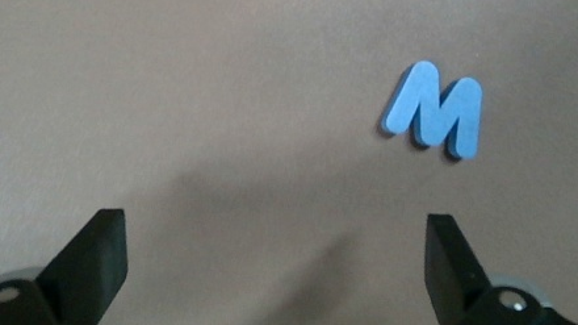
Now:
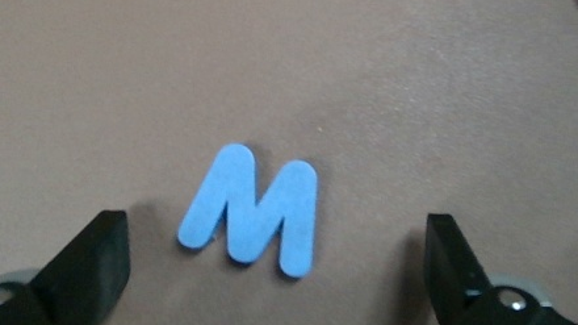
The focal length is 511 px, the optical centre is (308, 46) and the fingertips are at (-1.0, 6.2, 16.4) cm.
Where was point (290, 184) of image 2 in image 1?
[463, 94]
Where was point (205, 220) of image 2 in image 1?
[405, 114]
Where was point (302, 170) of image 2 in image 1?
[471, 85]
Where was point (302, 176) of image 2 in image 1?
[471, 89]
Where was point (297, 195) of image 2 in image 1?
[468, 102]
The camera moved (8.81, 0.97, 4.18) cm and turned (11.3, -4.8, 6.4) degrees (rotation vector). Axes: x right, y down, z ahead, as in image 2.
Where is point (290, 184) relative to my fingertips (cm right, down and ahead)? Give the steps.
In image 1: (463, 94)
Lens distortion: small
With the camera's turn undone = (463, 94) rotated by (-11.3, 4.8, -6.4) degrees = (528, 180)
Disparity in x = 528 - 290 = 238 px
Pixels from centre = 528 - 308 = 220 px
Depth = (focal length · move right - pixels from centre · move ahead) / disparity = (511 · 8.81 - 220 · 4.18) / 238 = (4501.91 - 919.6) / 238 = 3582.31 / 238 = 15.1 cm
Right of the camera = (x - centre x) · depth / focal length = (290 - 308) · 15.1 / 511 = -0.5 cm
Down from the camera = (y - centre y) · depth / focal length = (184 - 46) · 15.1 / 511 = 4.1 cm
Offset = (right, down, depth) - fingertips = (-0.5, 4.1, 15.1) - (-1.0, 6.2, 16.4) = (0.5, -2.1, -1.3) cm
Would closing now pinch that exact spot? no
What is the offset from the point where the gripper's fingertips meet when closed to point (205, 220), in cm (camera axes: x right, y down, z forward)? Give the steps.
In image 1: (405, 114)
Lens distortion: small
With the camera's turn undone = (405, 114) rotated by (-11.3, 4.8, -6.4) degrees = (469, 208)
Disparity in x = 469 - 205 = 264 px
Pixels from centre = 469 - 308 = 161 px
Depth = (focal length · move right - pixels from centre · move ahead) / disparity = (511 · 8.81 - 161 · 4.18) / 264 = (4501.91 - 672.98) / 264 = 3828.93 / 264 = 14.5 cm
Right of the camera = (x - centre x) · depth / focal length = (205 - 308) · 14.5 / 511 = -2.9 cm
Down from the camera = (y - centre y) · depth / focal length = (220 - 46) · 14.5 / 511 = 4.9 cm
Offset = (right, down, depth) - fingertips = (-2.9, 4.9, 14.5) - (-1.0, 6.2, 16.4) = (-1.9, -1.3, -1.9) cm
Would closing now pinch that exact spot? maybe
